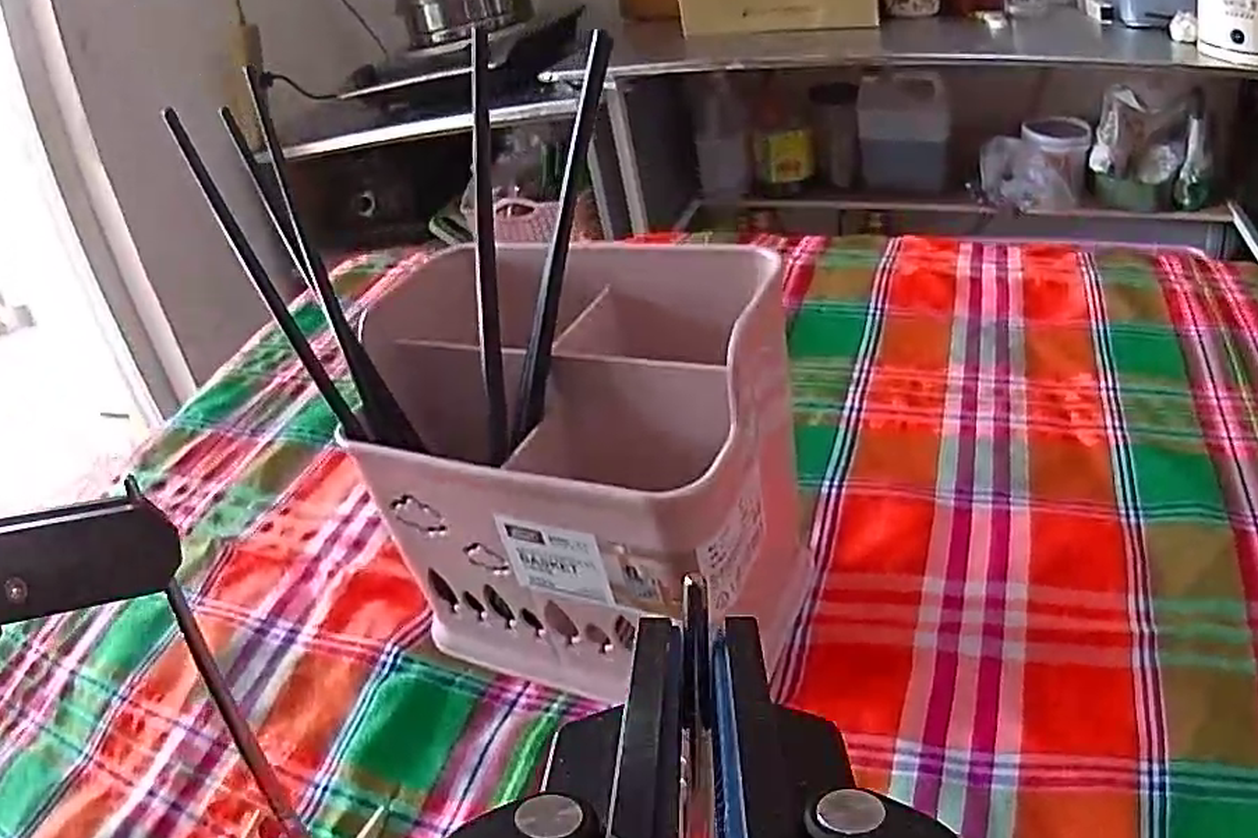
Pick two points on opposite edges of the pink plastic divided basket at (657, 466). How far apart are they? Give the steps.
True size ≈ 15.2 cm
Opposite edges: (369, 489), (793, 451)
Apparent size = √((793 − 369)² + (489 − 451)²) = 426 px
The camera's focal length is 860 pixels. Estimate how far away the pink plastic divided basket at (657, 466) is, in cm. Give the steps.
Distance from the camera = focal length × true size / apparent size = 860 × 15.2 / 426 = 30.7 cm
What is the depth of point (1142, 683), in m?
0.270
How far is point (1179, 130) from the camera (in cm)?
122.6
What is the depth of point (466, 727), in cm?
31.0
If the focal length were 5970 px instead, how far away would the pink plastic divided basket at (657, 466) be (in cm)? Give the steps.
Distance from the camera = focal length × true size / apparent size = 5970 × 15.2 / 426 = 213.0 cm
